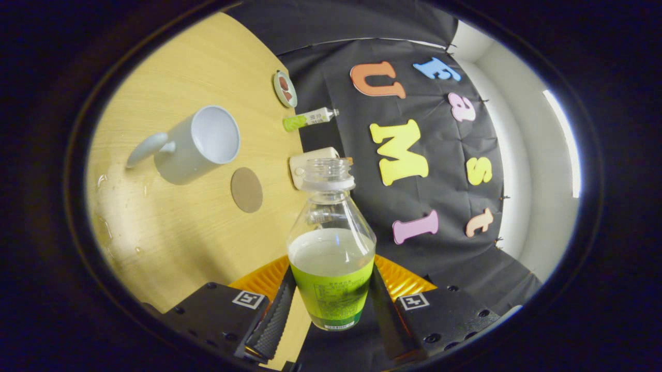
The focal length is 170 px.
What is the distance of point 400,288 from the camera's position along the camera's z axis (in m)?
0.082

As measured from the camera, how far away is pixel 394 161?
2.578 ft

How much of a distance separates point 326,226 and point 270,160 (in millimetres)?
427

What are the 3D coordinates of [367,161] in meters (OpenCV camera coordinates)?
(0.157, -0.156, 0.791)

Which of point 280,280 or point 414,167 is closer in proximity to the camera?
point 280,280

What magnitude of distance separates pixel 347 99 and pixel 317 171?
0.825 metres

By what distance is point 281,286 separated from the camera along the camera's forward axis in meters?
0.088

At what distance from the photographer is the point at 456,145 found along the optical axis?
2.506 feet

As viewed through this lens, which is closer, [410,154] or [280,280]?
[280,280]

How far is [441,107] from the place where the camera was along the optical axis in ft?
2.418

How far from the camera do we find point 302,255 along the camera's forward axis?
101mm

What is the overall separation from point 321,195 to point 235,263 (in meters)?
0.247

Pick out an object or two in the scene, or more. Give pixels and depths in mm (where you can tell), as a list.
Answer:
- wooden bench [170, 242]
- white cup [199, 144]
- round brown coaster [246, 189]: 326 mm

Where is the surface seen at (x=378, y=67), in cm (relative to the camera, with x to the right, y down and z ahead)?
(25.6, -82.9, 69.7)

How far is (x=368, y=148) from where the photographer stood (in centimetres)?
78.2

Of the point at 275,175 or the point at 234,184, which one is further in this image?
the point at 275,175

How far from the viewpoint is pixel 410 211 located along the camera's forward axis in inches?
31.76

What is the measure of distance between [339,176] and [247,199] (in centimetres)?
29.1
